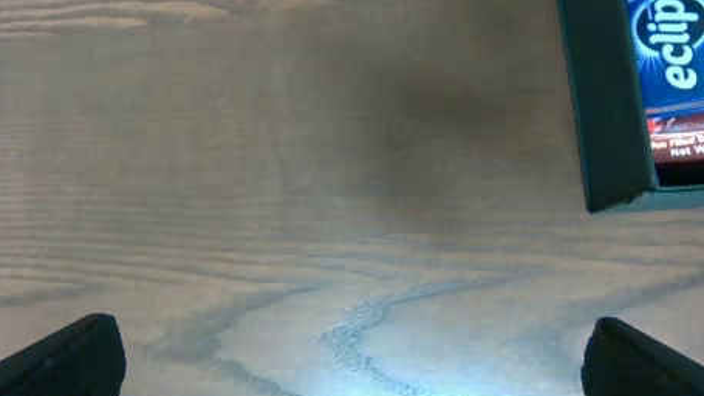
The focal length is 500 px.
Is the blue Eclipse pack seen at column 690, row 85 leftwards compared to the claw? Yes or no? no
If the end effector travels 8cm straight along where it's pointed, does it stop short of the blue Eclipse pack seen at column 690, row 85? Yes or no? yes
